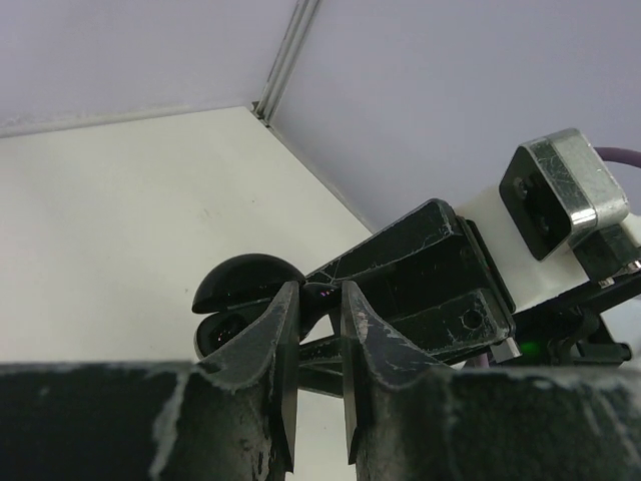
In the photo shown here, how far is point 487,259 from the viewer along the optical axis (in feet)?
0.597

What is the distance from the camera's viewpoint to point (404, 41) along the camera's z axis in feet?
2.270

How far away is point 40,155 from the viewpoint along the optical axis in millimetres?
558

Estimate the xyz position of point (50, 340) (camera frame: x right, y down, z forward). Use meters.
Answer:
(-0.298, 0.108, 0.417)

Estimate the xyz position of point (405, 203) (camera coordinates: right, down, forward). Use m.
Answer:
(0.162, -0.074, 0.808)

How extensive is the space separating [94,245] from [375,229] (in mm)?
543

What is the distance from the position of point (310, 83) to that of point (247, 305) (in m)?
0.777

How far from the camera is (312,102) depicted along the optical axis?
0.855 metres

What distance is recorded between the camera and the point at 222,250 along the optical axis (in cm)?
60.0

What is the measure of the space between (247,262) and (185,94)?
69.9 cm

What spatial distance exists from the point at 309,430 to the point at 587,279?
407 millimetres

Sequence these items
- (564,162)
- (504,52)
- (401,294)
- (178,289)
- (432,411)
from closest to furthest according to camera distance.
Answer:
1. (432,411)
2. (564,162)
3. (401,294)
4. (178,289)
5. (504,52)

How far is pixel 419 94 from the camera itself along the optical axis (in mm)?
711

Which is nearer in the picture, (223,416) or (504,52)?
(223,416)

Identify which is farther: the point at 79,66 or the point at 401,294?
the point at 79,66

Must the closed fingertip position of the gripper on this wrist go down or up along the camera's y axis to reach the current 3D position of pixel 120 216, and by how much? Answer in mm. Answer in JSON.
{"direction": "up", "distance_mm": 52}

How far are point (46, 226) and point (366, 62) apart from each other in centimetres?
59.9

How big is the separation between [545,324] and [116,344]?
0.434 metres

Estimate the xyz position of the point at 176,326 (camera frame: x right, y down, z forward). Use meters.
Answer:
(-0.189, 0.109, 0.490)

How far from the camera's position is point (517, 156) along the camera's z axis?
0.158 meters

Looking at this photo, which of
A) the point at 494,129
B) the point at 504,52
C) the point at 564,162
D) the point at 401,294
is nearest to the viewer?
the point at 564,162

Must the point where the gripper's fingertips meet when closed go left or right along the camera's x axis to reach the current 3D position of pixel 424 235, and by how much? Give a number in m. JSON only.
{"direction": "right", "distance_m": 0.047}

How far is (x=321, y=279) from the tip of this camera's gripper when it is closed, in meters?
0.039

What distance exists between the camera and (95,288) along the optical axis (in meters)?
0.474

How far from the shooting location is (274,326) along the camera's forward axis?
0.099 metres

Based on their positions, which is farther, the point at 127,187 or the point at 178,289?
the point at 127,187

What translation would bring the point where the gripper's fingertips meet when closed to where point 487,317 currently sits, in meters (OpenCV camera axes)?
(0.068, 0.012, 0.009)
